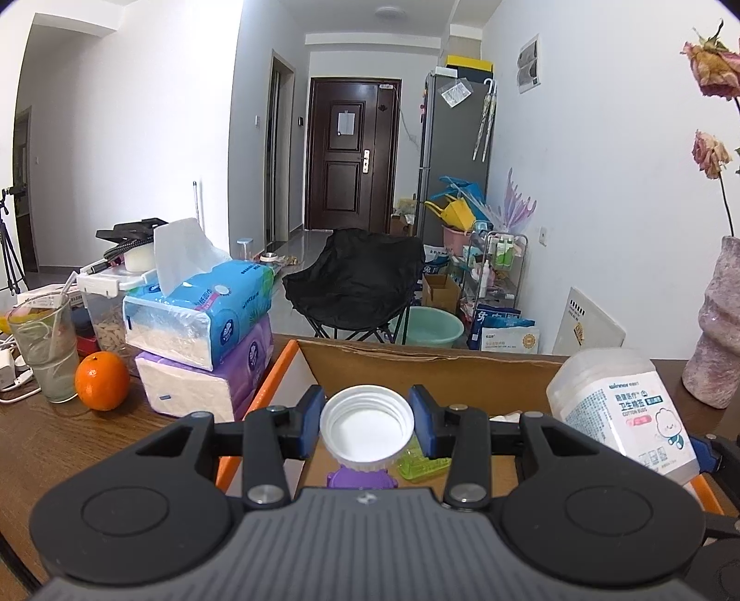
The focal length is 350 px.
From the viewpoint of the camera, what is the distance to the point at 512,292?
1.84 m

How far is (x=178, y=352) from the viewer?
10.00 inches

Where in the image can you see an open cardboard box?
(430,361)

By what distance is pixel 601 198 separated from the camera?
1.03 meters

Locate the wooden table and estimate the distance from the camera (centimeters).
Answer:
(83, 439), 22.6 centimeters

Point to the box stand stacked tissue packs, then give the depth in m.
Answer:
(204, 338), 0.246 m

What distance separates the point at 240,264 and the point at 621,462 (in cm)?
34.7

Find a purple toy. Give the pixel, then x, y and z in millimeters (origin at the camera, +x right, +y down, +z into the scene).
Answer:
(363,479), at (-3, 121, 225)

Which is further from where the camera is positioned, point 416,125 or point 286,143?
point 416,125

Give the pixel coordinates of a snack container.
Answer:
(104, 305)

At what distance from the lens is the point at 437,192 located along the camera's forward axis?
8.521 feet

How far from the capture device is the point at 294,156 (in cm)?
372.5

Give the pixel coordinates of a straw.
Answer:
(68,285)

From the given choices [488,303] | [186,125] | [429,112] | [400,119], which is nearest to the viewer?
[488,303]

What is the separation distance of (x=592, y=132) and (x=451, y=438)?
4.884ft

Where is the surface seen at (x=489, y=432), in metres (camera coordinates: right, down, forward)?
(0.033, 0.034, 0.086)

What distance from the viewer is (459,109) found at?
2.36m

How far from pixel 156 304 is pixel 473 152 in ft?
9.10

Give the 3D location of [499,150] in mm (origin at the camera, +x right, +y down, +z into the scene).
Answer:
(979, -1176, 2261)

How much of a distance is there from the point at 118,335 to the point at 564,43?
76.60 inches

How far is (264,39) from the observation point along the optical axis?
2259 millimetres

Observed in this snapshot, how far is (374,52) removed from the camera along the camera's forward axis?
3.47 metres

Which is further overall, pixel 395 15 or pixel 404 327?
pixel 395 15
